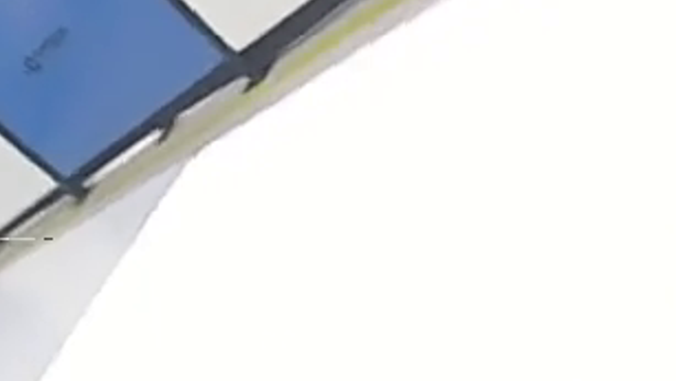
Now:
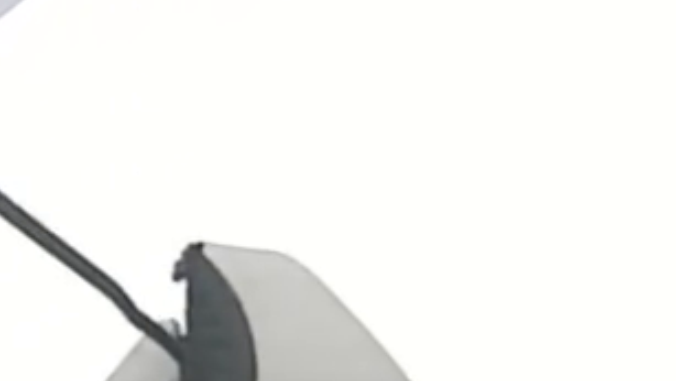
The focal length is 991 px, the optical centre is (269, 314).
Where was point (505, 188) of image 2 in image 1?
[590, 222]
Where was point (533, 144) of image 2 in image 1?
[607, 173]
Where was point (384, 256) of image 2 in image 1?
[500, 316]
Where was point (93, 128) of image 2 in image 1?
[251, 276]
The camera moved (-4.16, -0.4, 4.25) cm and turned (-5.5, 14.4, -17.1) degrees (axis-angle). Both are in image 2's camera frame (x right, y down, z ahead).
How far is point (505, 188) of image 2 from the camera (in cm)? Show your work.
Same point in image 1: (590, 222)
Lens distortion: small
Corrected for the turn = (590, 222) rotated by (5.5, -14.4, 17.1) degrees = (361, 192)
Parallax in x = 361 - 505 = -144 px
Pixels from centre = 361 - 269 = 92 px
Depth = (focal length × move right - pixels from centre × move ahead) / parallax = (991 × (-4.16) - 92 × 4.25) / (-144) = (-4122.56 - 391) / (-144) = -4513.56 / (-144) = 31.3 cm
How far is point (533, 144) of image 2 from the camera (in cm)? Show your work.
Same point in image 1: (607, 173)
Lens distortion: small
Corrected for the turn = (607, 173) rotated by (5.5, -14.4, 17.1) degrees = (390, 152)
Parallax in x = 390 - 533 = -143 px
Pixels from centre = 390 - 269 = 121 px
Depth = (focal length × move right - pixels from centre × move ahead) / parallax = (991 × (-4.16) - 121 × 4.25) / (-143) = (-4122.56 - 514.25) / (-143) = -4636.81 / (-143) = 32.4 cm
